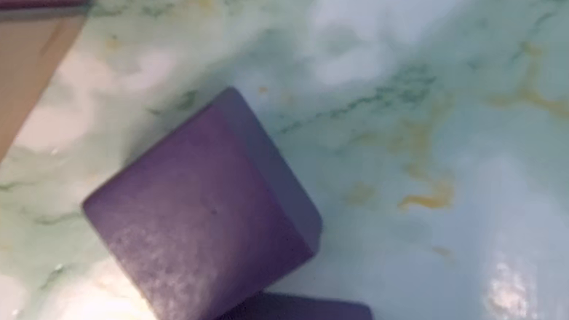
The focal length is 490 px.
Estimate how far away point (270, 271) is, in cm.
8.1
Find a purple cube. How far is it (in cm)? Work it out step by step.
Location: (204, 216)
Endpoints: (129, 275), (284, 162)
Size in the image = sqrt((284 - 129)^2 + (275 - 162)^2) = 192 px
Actual size ≈ 3.2 cm
Depth = focal length * actual size / size in the image = 490 * 3.2 / 192 = 8.2 cm
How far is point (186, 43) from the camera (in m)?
0.092
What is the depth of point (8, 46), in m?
0.074
